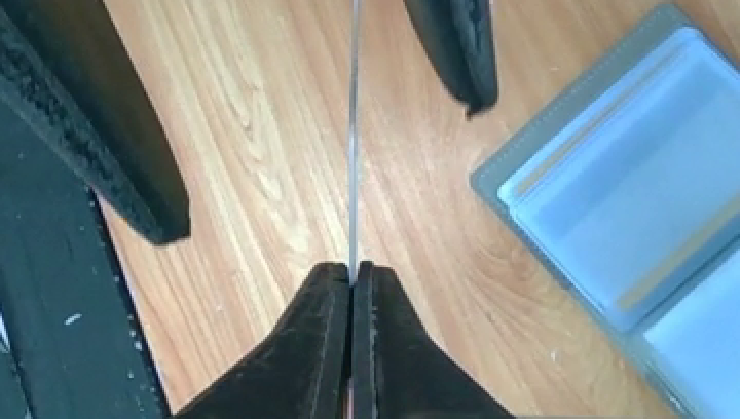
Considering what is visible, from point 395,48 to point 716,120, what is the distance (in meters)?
0.13

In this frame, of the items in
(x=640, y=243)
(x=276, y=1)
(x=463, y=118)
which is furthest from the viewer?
(x=276, y=1)

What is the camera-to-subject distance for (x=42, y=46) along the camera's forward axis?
0.281 ft

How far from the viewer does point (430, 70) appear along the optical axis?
36.8 centimetres

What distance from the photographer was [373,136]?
14.66 inches

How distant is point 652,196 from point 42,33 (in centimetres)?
27.6

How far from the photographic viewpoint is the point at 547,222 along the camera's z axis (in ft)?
1.10

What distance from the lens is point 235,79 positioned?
15.49 inches

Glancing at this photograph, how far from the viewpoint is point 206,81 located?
397mm

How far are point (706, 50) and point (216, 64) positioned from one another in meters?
0.21

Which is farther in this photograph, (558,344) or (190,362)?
(190,362)

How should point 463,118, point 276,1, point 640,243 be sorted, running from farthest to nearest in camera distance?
point 276,1
point 463,118
point 640,243

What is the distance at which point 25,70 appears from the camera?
0.283 feet

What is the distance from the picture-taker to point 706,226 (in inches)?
12.56

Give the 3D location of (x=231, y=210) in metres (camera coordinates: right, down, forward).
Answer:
(-0.061, 0.000, 0.387)

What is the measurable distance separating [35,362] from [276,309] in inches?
4.68

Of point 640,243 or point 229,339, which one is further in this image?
point 229,339

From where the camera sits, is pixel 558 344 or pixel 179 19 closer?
pixel 558 344

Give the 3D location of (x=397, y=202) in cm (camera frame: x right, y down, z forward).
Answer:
(1.1, -0.3, 36.6)

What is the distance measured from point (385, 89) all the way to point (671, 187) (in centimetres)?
12.2

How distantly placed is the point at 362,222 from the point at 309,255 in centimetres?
2.7

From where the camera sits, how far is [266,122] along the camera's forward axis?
387mm

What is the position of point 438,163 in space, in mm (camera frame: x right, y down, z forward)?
(28, -19, 363)
